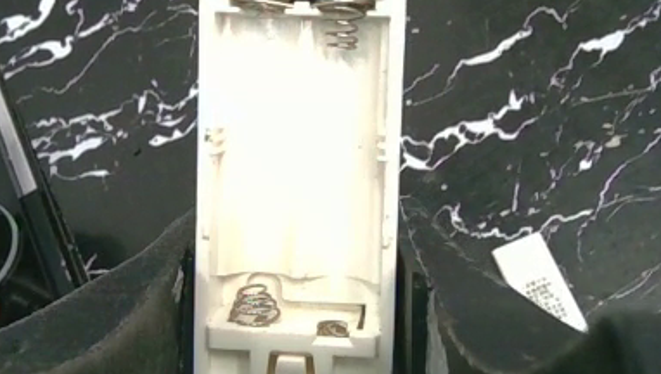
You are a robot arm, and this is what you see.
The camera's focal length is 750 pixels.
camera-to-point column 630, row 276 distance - 40 cm
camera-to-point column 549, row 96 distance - 45 cm
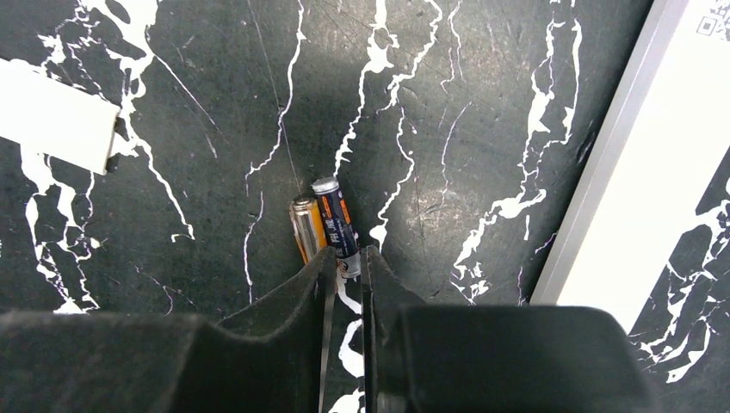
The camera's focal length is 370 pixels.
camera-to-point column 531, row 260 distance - 16 cm
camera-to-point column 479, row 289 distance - 17 cm
